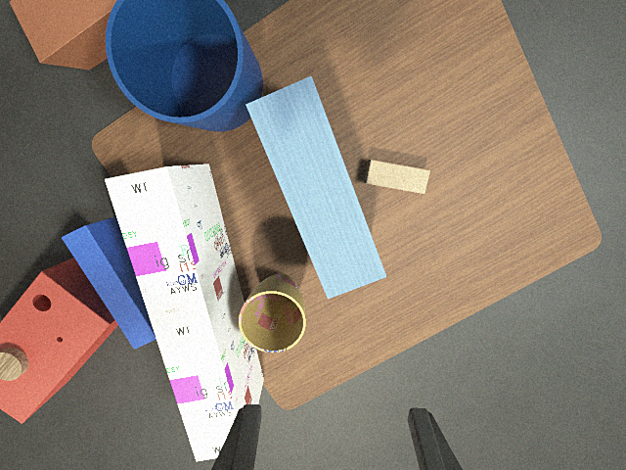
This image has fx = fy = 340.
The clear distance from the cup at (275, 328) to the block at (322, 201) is 2.6 centimetres.
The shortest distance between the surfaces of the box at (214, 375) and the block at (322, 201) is 6.8 centimetres.
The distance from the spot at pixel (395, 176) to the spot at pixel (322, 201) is 10.2 centimetres.
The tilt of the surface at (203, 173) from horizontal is 90°.
